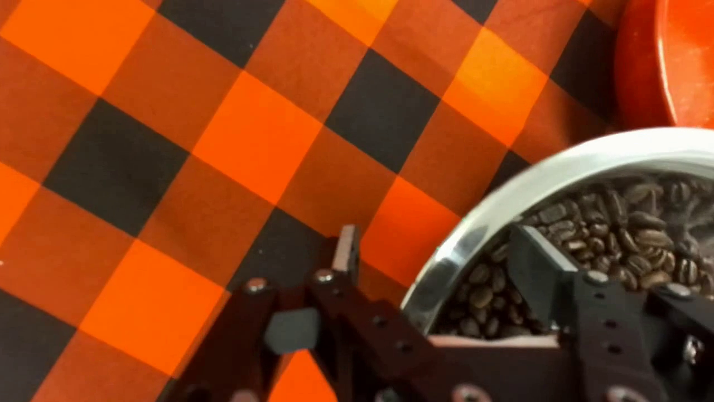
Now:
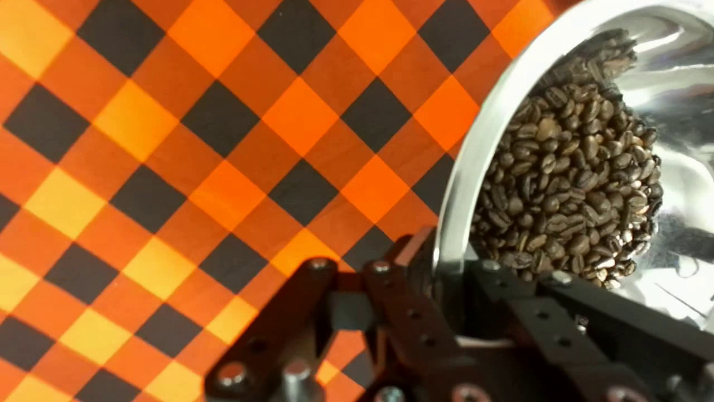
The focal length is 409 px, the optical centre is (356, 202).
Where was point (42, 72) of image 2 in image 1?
out of view
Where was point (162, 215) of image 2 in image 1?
out of view
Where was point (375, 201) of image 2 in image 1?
out of view
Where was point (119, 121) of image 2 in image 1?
out of view
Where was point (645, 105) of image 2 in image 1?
out of view
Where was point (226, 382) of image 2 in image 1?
on the gripper
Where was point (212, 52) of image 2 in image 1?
[155, 344]
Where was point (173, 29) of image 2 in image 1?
[82, 328]
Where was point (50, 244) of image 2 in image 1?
out of view
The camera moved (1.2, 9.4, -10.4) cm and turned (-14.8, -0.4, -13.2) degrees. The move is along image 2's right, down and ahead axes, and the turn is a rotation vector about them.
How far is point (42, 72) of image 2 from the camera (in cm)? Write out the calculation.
In image 1: out of view, so can't triangulate
Depth ≈ 26.4 cm
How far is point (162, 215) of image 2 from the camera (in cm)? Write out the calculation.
In image 1: out of view, so can't triangulate
Depth ≈ 30.5 cm
